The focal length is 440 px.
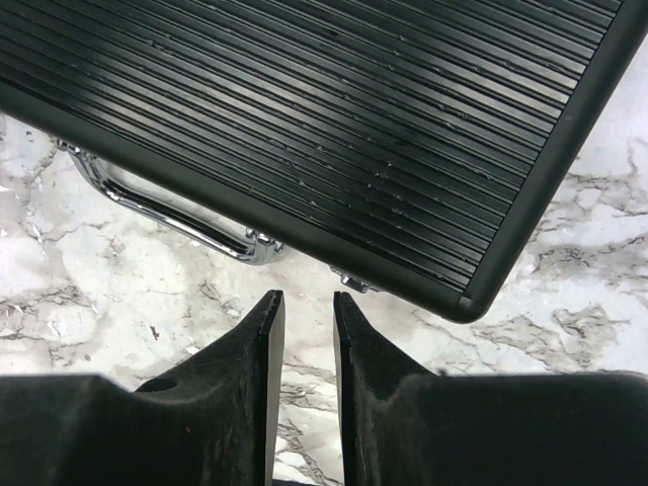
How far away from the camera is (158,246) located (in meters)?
0.25

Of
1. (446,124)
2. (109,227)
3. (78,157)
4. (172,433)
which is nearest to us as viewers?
(172,433)

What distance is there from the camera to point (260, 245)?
214 mm

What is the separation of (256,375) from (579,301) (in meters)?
0.19

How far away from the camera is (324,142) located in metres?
0.16

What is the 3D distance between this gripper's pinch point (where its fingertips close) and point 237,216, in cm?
4.9

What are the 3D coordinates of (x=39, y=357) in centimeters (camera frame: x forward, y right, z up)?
(28.6, -18.6, -7.5)

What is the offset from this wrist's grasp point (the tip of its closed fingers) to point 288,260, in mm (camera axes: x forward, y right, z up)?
(92, -15, 10)

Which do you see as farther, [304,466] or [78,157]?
[304,466]

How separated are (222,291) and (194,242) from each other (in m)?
0.03

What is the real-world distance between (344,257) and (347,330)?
0.07 m

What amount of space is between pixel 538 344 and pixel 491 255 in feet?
0.33

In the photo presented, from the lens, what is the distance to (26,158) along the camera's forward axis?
254mm

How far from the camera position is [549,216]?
21.3 cm

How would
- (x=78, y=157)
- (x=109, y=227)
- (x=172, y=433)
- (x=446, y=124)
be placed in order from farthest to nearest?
1. (x=109, y=227)
2. (x=78, y=157)
3. (x=446, y=124)
4. (x=172, y=433)

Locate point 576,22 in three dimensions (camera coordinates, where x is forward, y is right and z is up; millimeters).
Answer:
(140, 81, 71)

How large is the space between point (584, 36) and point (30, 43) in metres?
0.20

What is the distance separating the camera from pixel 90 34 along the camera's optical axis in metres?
0.17

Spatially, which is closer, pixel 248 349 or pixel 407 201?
pixel 248 349

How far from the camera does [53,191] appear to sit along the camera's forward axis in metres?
0.26

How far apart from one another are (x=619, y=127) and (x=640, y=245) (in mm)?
58

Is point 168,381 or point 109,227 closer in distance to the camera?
point 168,381

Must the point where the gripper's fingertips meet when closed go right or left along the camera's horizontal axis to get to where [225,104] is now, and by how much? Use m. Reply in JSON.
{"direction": "left", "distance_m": 0.033}

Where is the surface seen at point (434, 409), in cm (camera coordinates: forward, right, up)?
(3.3, 0.8, -1.2)

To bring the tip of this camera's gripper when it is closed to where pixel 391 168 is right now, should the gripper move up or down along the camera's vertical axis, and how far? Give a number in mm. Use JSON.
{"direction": "up", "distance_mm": 47}

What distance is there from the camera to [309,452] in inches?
10.53

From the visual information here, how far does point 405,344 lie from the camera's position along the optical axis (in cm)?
24.1
